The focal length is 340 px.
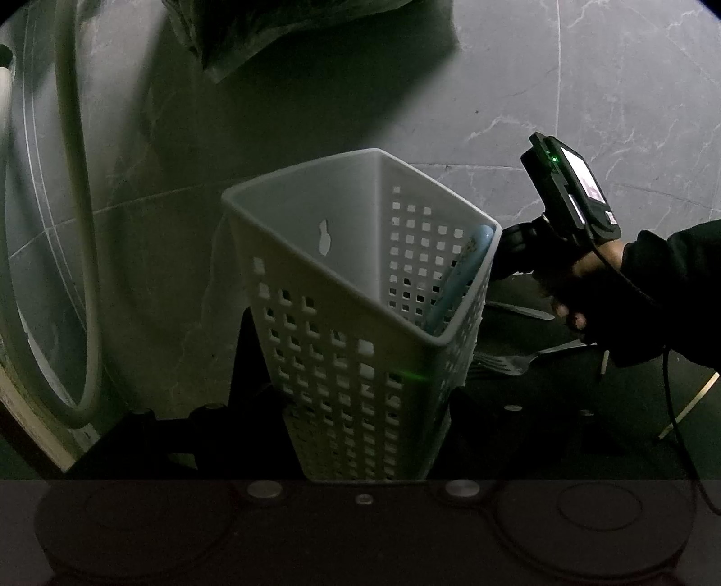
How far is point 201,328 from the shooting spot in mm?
364

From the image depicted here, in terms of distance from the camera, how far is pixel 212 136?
256 mm

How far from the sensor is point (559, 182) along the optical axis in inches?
8.11

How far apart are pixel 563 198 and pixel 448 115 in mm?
149

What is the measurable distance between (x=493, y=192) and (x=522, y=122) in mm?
90

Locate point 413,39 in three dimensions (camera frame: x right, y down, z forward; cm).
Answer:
(4.8, -24.9, 23.5)

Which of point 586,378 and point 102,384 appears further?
point 102,384

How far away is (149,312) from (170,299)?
37 mm

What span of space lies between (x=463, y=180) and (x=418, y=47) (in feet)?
0.486

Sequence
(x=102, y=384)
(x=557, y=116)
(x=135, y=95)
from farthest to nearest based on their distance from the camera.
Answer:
1. (x=102, y=384)
2. (x=557, y=116)
3. (x=135, y=95)

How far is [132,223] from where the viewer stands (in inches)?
11.08

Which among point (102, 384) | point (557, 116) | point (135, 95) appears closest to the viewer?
point (135, 95)

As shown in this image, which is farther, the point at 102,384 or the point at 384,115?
the point at 102,384

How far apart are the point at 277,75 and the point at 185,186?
0.137 metres

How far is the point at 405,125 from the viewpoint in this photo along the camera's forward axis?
0.932 feet

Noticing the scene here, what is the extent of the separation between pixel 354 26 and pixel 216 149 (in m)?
0.172

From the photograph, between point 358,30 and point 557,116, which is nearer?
point 358,30

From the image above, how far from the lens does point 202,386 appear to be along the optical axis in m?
0.411

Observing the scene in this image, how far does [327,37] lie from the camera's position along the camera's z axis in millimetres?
224

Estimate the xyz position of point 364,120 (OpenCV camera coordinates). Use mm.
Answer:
(2, -174, 276)

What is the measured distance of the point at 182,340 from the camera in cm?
36.9

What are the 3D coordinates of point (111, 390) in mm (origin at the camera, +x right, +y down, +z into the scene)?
(-375, 123, 386)

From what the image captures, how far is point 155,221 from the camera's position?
0.288 meters
